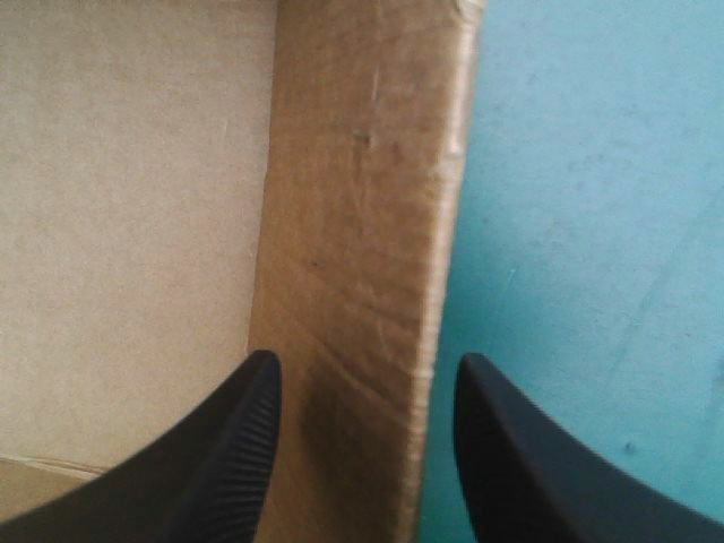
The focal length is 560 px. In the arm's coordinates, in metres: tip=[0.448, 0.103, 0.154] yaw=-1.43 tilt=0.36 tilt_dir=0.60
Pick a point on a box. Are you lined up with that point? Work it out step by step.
Box: pixel (166, 251)
Where the gripper would land: (397, 330)
Offset right in the image: about -0.081 m
Offset up in the image: about 0.026 m
Image right, in the arm's axes = (cos(yaw), sin(yaw)) = (cos(-1.43), sin(-1.43)) = (0.140, -0.990)
Image up, in the arm's axes = (-sin(yaw), cos(yaw)) = (0.990, 0.140)
Move = offset right * image right + offset up * image up = -0.081 * (0.140, -0.990) + 0.026 * (0.990, 0.140) = (0.014, 0.084) m
New position = tip + move = (0.448, 0.103) + (0.014, 0.084) = (0.462, 0.187) m
Length of the move = sqrt(0.014^2 + 0.084^2) = 0.085 m
Lined up (within 0.02 m)? 0.085 >= 0.02, so no
